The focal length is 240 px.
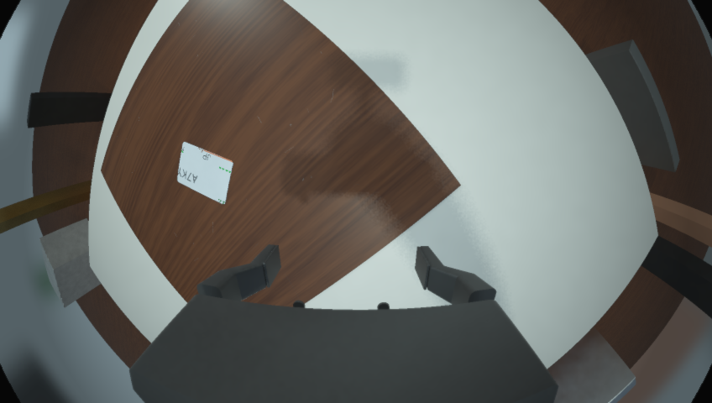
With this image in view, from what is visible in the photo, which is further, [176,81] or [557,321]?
[557,321]

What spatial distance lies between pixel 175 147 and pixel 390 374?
333mm

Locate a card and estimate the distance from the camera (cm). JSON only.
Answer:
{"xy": [205, 172], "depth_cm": 25.2}

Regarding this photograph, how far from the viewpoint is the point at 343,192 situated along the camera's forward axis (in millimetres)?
242

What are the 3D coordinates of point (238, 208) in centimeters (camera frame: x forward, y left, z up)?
(25.9, 13.6, -0.8)

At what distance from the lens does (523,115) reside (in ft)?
0.66

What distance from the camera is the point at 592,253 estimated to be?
227mm

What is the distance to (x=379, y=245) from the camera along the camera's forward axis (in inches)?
9.91

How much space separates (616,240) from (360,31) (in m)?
0.46

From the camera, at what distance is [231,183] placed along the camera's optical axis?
0.25 m

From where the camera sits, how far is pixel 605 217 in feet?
0.70

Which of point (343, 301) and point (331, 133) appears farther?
point (343, 301)

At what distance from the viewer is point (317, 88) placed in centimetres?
21.9

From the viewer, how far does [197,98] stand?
0.23 meters

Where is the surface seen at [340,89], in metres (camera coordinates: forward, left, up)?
(0.217, 0.015, 0.108)

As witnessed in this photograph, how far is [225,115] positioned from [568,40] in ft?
1.38

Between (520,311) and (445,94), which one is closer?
(445,94)

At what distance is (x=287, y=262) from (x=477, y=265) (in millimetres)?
219
